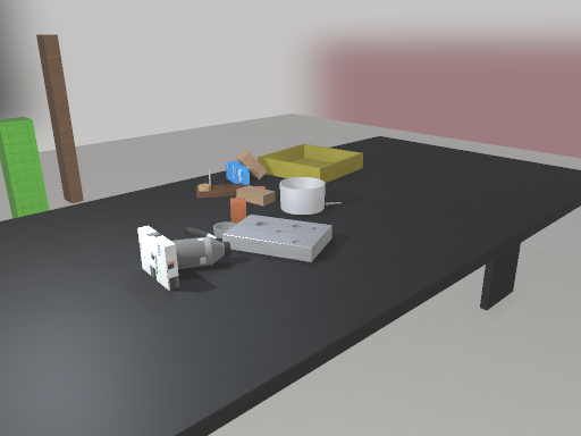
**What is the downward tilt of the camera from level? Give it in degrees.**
20

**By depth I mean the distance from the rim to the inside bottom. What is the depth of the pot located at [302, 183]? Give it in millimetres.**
63

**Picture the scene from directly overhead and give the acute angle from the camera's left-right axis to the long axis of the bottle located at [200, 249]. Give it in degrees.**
15

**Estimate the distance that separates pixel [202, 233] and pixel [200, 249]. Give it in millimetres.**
176

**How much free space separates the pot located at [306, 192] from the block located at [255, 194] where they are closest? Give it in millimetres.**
33

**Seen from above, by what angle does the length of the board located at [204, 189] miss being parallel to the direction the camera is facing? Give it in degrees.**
78

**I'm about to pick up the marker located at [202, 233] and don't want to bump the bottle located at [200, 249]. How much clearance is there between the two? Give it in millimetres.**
90

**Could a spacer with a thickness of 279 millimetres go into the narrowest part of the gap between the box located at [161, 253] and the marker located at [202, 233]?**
No.

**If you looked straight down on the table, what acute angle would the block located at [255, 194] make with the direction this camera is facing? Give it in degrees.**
51

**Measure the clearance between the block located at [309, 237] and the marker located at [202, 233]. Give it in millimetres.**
24

